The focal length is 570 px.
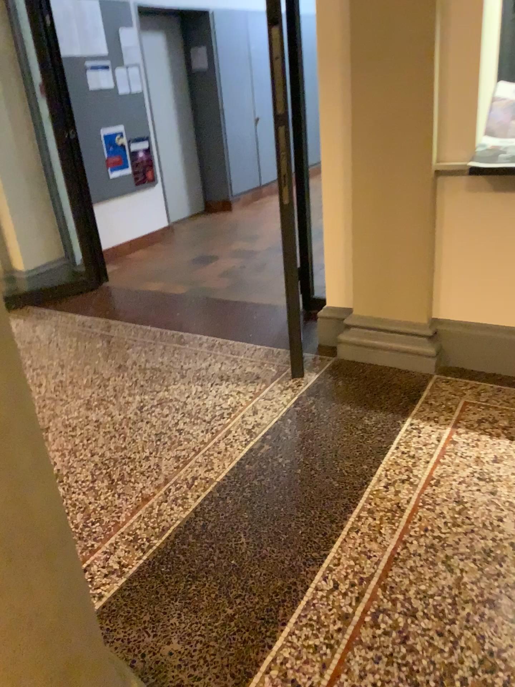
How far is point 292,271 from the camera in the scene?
10.1 ft

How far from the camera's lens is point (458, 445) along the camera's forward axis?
2271 mm

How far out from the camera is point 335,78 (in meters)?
2.58

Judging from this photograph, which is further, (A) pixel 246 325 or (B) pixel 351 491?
(A) pixel 246 325

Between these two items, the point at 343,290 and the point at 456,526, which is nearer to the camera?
the point at 456,526

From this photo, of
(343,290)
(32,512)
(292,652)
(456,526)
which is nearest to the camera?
(32,512)

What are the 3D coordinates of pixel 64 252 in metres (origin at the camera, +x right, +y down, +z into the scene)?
(-1.61, -0.70, 4.78)

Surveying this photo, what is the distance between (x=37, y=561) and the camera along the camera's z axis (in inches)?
35.7

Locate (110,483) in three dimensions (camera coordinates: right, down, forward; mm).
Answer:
(-583, 586, 2271)

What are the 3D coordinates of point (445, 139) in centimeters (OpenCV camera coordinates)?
(84, -87, 252)

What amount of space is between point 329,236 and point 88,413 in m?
1.52

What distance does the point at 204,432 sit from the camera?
255 centimetres

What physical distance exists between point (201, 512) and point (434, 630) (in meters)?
0.87

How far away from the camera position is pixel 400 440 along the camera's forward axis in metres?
2.35

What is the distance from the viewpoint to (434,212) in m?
2.68

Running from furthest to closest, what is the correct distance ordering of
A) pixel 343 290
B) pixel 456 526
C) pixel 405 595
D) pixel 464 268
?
pixel 343 290
pixel 464 268
pixel 456 526
pixel 405 595

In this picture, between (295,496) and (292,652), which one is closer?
(292,652)

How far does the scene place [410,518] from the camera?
76.1 inches

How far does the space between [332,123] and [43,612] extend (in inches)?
93.6

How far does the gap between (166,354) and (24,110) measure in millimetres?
2333

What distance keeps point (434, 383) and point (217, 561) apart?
142cm

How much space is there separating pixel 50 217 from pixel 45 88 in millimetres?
1018

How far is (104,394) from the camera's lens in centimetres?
297
